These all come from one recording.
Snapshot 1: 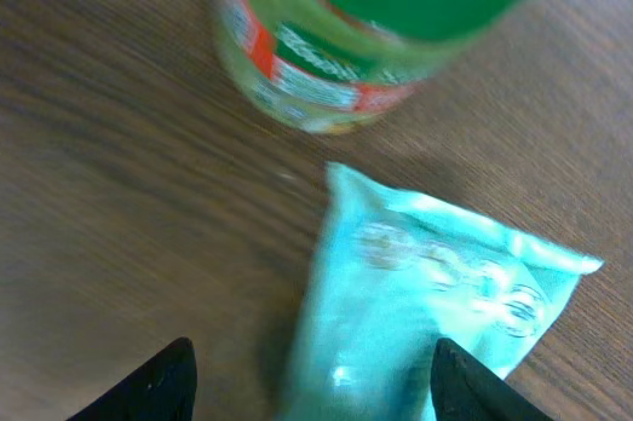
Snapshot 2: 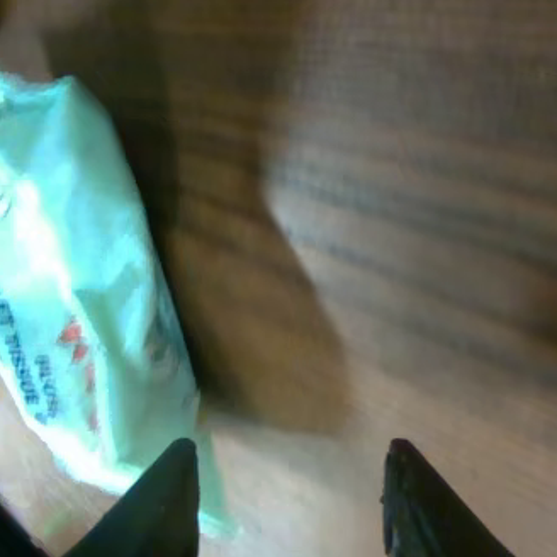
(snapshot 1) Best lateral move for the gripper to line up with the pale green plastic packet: right.
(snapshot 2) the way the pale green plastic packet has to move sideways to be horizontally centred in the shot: right.
